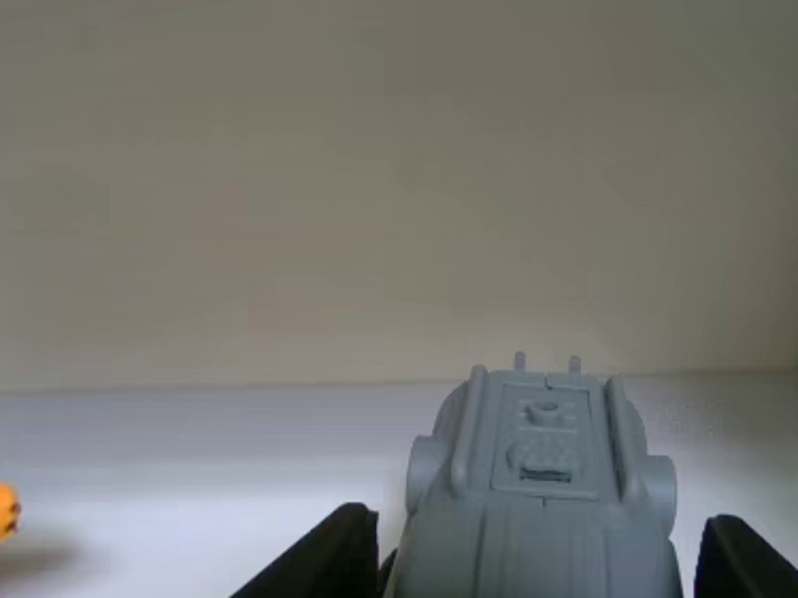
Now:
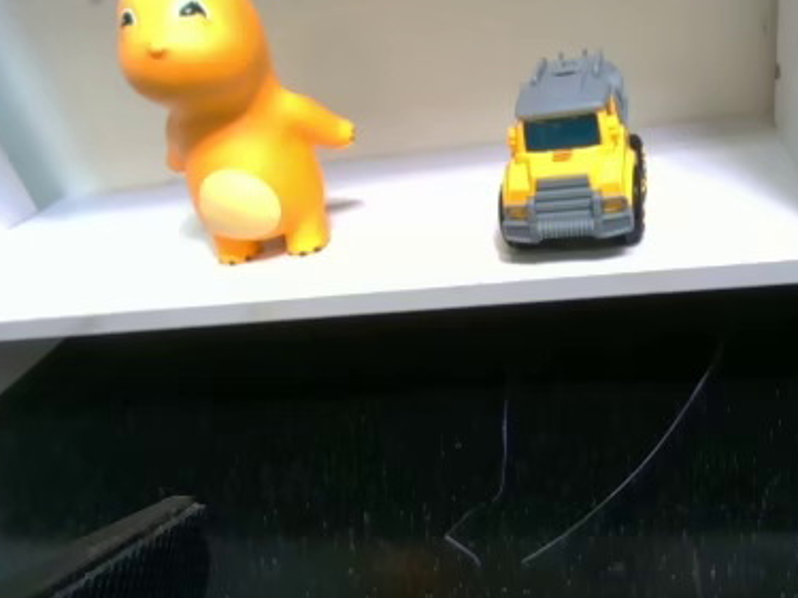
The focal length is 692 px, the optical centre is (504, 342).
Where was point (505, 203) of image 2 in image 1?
out of view
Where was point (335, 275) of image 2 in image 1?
out of view
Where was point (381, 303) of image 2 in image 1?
out of view
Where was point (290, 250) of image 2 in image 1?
out of view
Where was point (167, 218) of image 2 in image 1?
out of view
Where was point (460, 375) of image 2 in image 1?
out of view
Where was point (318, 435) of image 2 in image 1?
out of view
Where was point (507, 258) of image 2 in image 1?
out of view
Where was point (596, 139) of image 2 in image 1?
out of view
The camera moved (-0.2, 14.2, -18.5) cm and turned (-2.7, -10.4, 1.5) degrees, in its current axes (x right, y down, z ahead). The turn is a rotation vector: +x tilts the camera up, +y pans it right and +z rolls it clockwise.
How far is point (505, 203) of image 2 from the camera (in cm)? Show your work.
In image 1: out of view, so can't triangulate
Estimated depth ≈ 29.5 cm
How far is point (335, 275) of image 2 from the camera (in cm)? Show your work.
In image 1: out of view, so can't triangulate
Estimated depth ≈ 33.3 cm
